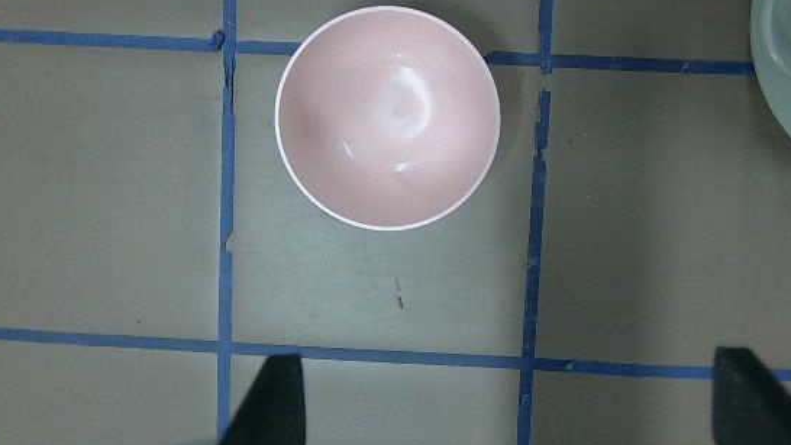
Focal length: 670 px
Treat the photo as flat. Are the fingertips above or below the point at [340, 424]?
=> above
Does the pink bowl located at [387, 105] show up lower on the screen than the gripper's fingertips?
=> no
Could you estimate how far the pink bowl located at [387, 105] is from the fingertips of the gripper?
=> about 35.7 cm
